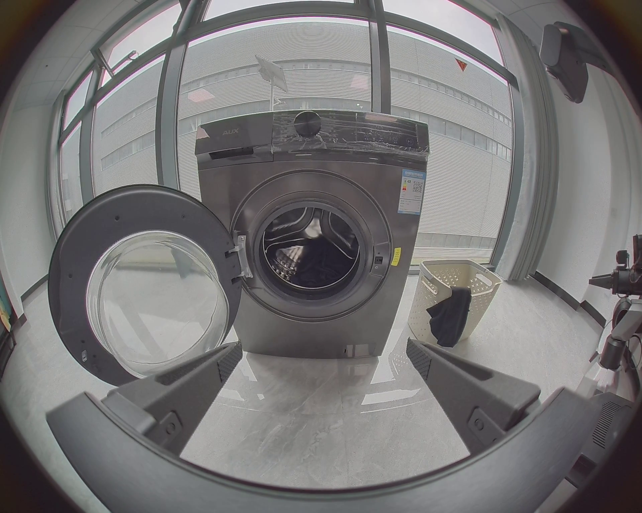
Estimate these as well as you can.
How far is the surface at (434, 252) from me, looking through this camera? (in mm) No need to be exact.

Estimated at 1329 millimeters.

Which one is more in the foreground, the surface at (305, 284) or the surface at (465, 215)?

The surface at (305, 284) is closer to the camera.

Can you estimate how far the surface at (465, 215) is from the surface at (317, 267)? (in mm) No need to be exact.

roughly 1418 millimeters

